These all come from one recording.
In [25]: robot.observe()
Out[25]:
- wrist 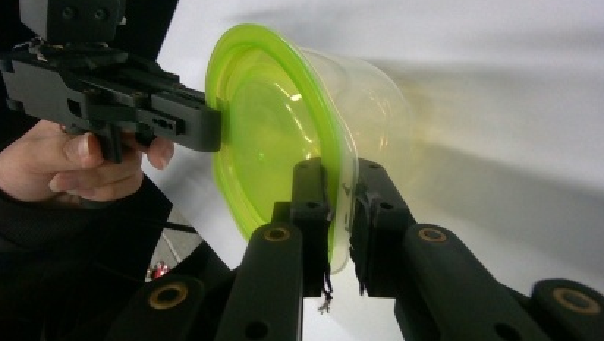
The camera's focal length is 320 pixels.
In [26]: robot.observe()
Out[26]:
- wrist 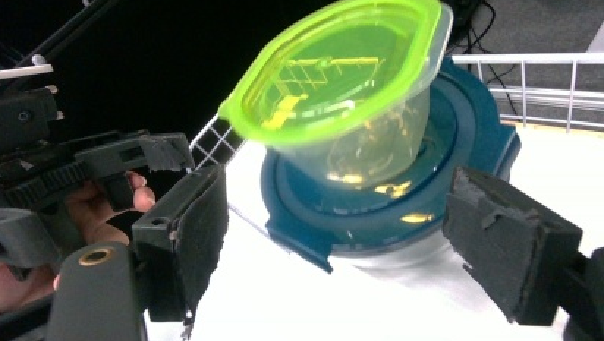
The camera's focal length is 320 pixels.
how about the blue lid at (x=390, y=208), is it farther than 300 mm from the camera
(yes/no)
No.

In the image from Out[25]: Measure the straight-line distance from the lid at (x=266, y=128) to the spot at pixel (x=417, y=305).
About 101 mm.

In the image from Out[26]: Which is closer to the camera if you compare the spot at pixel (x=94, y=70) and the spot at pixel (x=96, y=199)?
The spot at pixel (x=96, y=199).

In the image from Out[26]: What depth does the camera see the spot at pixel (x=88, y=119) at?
About 959 mm.

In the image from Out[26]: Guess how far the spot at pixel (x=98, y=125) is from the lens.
About 978 mm.

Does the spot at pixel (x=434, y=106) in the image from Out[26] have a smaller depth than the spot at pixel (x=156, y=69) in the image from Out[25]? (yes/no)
Yes.

